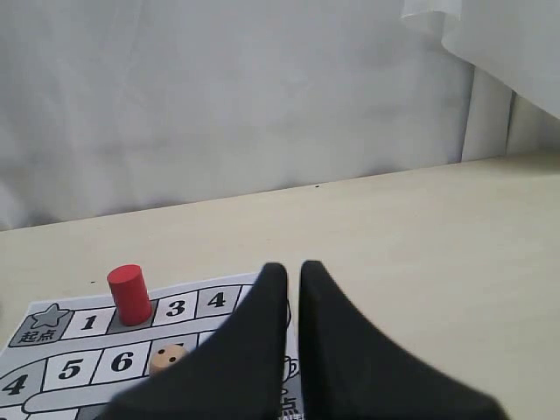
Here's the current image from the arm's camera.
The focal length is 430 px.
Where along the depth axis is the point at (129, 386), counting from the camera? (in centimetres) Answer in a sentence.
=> In this image, the depth of the point at (129, 386) is roughly 38 cm.
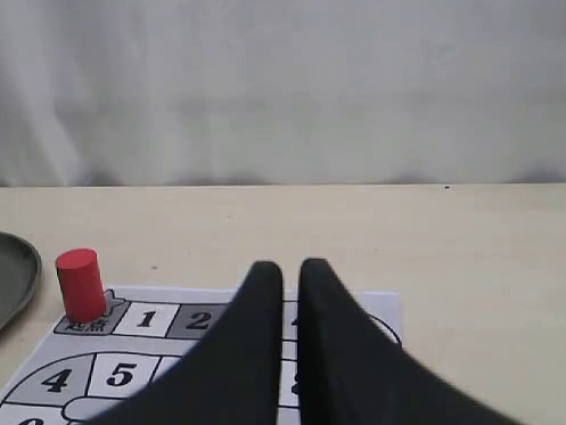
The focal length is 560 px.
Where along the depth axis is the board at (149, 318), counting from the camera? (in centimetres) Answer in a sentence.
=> In this image, the depth of the board at (149, 318) is roughly 50 cm.
